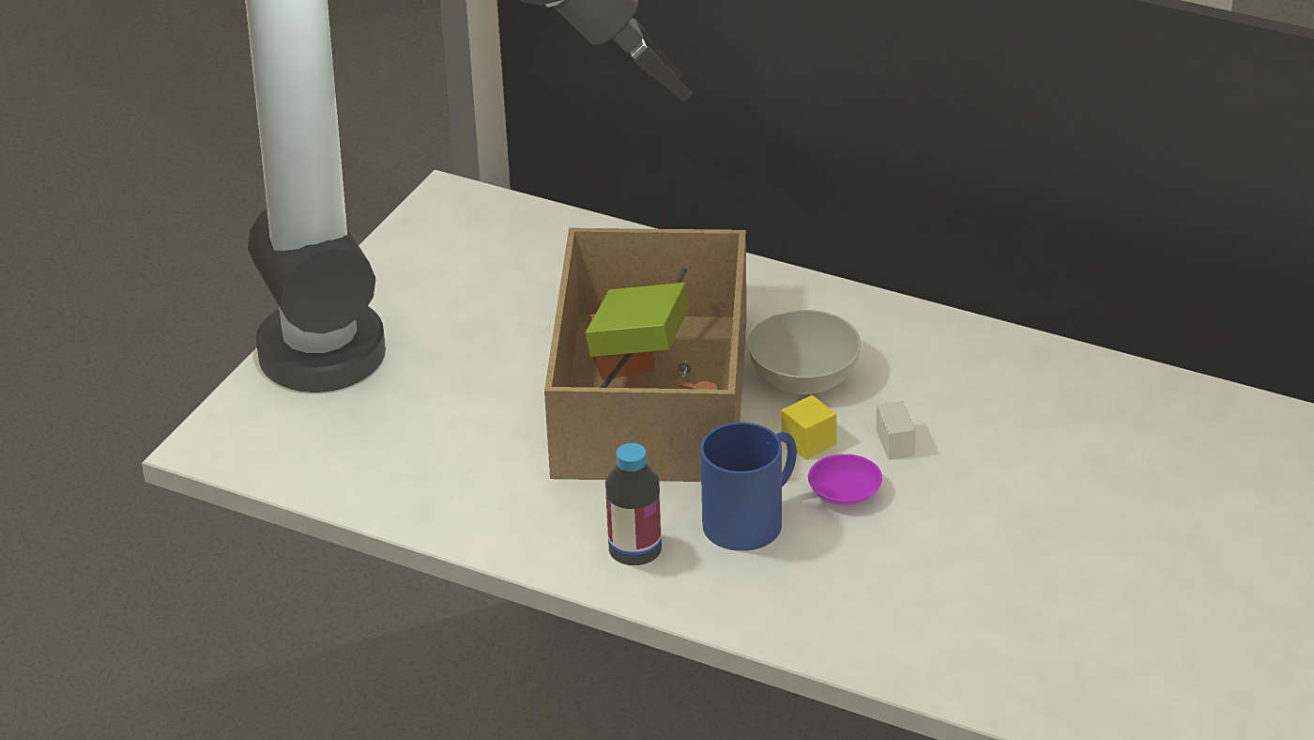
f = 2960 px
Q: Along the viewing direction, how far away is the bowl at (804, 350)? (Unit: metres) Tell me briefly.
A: Maybe 3.34 meters.
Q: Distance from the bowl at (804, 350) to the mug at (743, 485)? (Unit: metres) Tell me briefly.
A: Around 0.35 meters, point to point.
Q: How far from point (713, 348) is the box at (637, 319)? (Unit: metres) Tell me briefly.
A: About 0.18 meters, straight-line.
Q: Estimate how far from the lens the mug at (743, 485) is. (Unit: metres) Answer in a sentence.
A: It's roughly 3.03 meters from the lens.
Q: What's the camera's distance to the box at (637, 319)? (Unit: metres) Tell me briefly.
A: Close to 3.20 meters.
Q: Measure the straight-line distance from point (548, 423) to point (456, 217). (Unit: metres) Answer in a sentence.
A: I get 0.52 meters.
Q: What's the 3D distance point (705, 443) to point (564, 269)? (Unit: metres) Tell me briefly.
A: Around 0.33 meters, point to point.
